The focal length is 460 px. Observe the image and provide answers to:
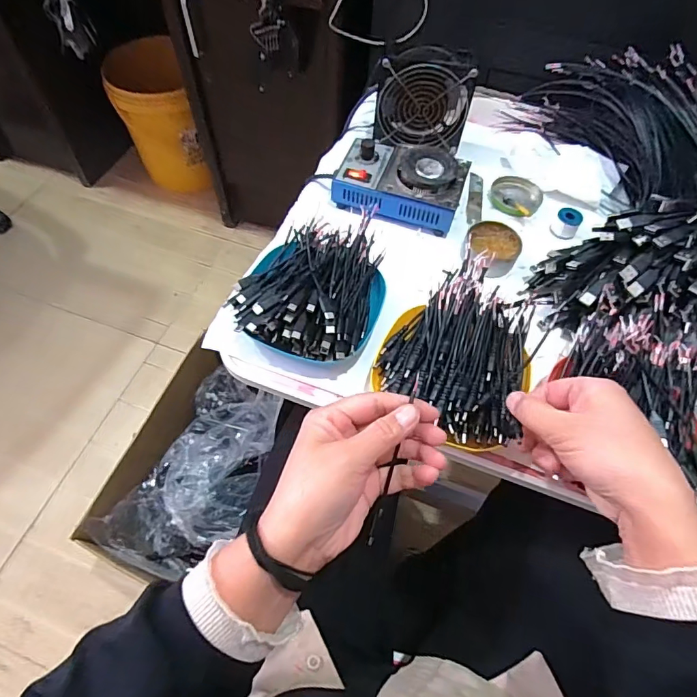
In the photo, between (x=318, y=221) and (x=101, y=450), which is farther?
(x=101, y=450)

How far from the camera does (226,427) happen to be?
66.0cm

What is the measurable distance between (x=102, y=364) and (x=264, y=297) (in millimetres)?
771

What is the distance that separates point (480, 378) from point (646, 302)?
0.635 ft

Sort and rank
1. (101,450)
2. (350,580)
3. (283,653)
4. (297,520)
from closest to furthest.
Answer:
1. (297,520)
2. (283,653)
3. (350,580)
4. (101,450)

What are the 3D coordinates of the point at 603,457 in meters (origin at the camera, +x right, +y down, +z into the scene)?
(0.156, 0.067, 0.280)

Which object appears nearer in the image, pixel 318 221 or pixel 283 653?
pixel 283 653

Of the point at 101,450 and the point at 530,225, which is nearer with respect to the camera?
the point at 530,225

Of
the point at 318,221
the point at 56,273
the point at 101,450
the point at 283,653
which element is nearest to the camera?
the point at 283,653

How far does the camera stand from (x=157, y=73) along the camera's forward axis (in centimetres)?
145.1

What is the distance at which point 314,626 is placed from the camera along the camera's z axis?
1.280 ft

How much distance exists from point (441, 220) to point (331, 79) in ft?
1.51

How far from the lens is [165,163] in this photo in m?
1.26

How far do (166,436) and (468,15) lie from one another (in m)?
0.79

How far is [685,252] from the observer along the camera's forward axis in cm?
43.6

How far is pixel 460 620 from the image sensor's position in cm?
49.0

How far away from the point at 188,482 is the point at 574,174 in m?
0.64

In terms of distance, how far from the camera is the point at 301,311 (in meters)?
0.42

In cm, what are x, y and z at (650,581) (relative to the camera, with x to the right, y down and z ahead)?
(16.9, 13.0, 25.7)

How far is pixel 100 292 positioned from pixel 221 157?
0.45m

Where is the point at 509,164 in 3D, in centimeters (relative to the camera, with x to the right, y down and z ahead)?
(22.0, -25.1, 62.6)

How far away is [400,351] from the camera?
0.42 m

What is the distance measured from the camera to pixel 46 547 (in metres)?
0.84
